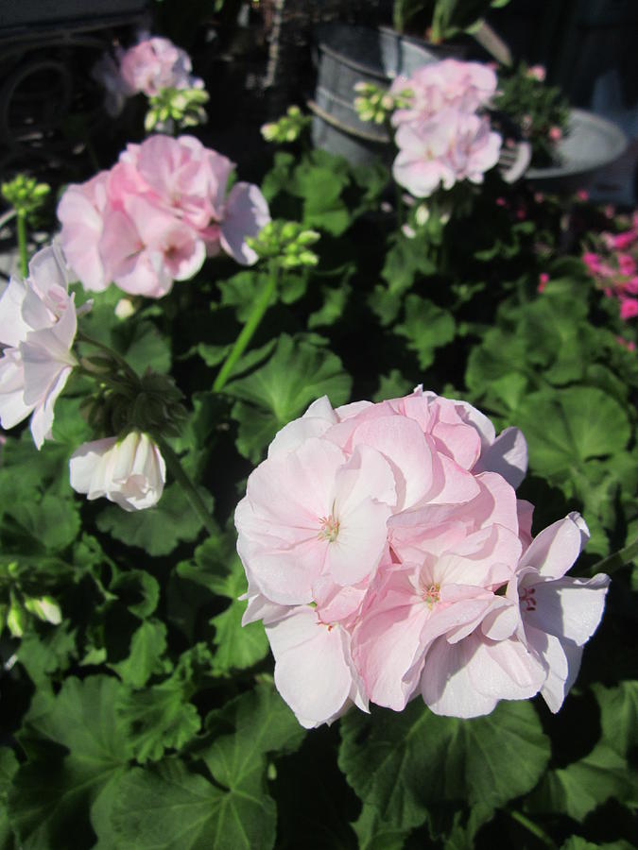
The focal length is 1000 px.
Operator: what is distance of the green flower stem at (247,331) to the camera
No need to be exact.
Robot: 44 cm.
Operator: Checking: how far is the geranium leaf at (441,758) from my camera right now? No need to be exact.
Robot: 35 cm.
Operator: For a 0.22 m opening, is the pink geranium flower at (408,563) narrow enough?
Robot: Yes.
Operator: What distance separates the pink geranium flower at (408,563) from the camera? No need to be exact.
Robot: 27 cm.
